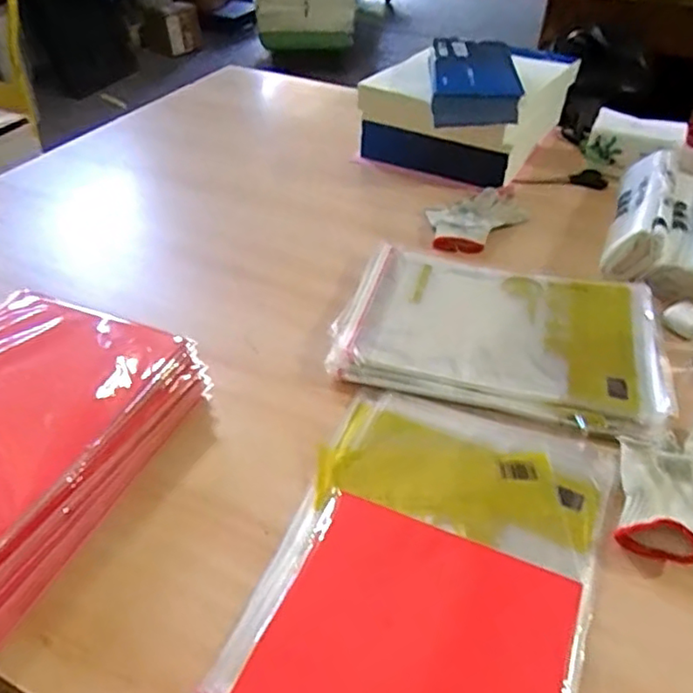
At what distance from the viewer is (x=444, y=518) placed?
536mm

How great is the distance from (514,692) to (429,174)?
2.636 feet

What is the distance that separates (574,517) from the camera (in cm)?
53.8

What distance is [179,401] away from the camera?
1.934ft

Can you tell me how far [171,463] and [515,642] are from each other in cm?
33.2

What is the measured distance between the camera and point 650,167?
0.940m

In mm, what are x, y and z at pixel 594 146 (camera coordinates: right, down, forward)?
(415, -334, 1036)

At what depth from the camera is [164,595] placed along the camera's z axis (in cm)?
48.2

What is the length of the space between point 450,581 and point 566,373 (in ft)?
0.903

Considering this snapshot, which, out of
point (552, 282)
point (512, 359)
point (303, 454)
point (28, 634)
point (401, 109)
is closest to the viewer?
point (28, 634)

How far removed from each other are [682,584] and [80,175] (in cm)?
97.7

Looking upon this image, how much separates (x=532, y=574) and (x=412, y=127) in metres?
0.705

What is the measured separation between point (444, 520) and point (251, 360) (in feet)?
0.900

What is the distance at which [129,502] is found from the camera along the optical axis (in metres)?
0.544

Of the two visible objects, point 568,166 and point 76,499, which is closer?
point 76,499

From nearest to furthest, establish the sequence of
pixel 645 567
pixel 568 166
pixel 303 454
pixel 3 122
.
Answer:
pixel 645 567 < pixel 303 454 < pixel 568 166 < pixel 3 122

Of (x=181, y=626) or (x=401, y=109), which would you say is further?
(x=401, y=109)

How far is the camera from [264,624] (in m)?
0.459

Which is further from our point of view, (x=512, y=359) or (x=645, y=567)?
(x=512, y=359)

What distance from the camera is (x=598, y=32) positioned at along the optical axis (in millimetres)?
2233

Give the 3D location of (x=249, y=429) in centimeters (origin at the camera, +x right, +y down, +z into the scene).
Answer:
(-9.8, 8.4, 62.2)

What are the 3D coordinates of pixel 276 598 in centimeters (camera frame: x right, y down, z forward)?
(-5.4, 19.2, 47.4)

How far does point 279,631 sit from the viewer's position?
0.455m
